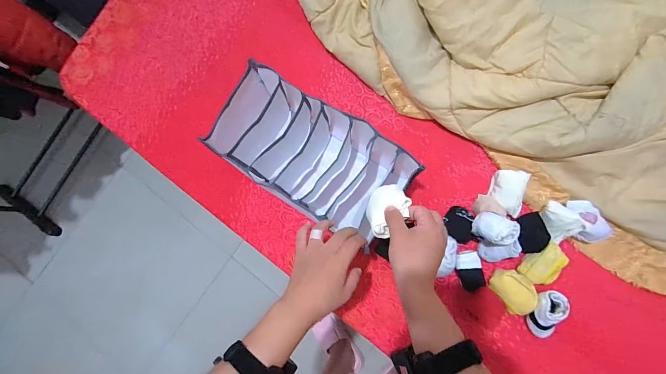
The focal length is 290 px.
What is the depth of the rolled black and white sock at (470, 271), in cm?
50.3
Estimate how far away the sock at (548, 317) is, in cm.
47.8
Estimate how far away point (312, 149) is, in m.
0.483
